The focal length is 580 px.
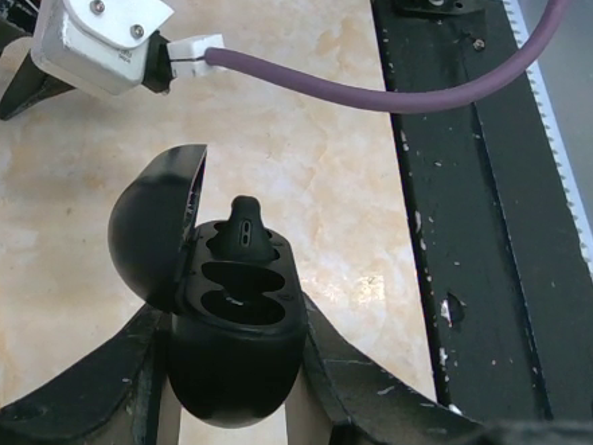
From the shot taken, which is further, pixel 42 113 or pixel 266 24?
pixel 266 24

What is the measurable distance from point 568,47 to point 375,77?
0.18 metres

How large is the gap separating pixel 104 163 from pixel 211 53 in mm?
161

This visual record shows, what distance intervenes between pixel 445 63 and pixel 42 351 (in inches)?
14.29

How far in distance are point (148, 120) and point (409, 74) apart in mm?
205

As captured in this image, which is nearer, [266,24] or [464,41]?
[266,24]

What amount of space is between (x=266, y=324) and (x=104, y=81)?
0.577 ft

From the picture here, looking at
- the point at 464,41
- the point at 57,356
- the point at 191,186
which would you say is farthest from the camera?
the point at 464,41

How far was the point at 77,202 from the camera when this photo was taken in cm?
34.8

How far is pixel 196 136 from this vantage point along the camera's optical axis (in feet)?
1.29

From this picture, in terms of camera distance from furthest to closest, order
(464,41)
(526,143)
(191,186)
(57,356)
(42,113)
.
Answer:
(464,41)
(526,143)
(42,113)
(57,356)
(191,186)

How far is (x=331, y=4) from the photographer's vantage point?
0.48 metres

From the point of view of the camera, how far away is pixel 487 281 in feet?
1.29

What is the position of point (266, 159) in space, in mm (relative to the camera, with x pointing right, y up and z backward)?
(-21, 43, -397)

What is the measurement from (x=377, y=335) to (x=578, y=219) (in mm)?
180

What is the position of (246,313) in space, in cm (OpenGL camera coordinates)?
(-0.9, -1.5, -9.7)

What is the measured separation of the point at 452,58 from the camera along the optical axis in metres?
0.48

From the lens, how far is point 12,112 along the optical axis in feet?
1.14

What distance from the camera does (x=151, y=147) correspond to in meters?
0.38

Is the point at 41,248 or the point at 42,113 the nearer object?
the point at 41,248

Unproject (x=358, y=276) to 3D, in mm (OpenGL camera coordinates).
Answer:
(38, -34, -374)

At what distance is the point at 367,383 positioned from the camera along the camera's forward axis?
0.09m

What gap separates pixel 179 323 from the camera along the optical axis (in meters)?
0.09
